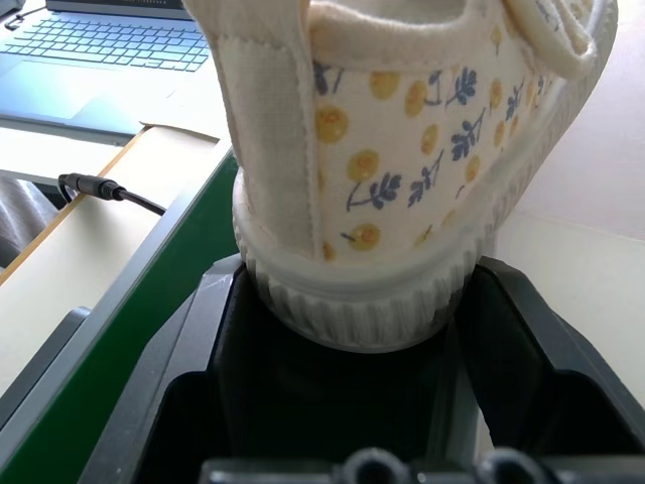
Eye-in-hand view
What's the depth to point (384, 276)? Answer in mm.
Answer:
about 67 millimetres
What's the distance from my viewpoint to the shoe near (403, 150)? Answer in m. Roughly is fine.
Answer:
about 0.06 metres
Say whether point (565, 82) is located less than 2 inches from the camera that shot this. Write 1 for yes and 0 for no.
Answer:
0
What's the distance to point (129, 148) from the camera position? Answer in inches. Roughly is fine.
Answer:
about 9 inches
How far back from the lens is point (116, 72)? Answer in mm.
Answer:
about 415 millimetres
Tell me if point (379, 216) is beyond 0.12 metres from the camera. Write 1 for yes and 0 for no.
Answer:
0
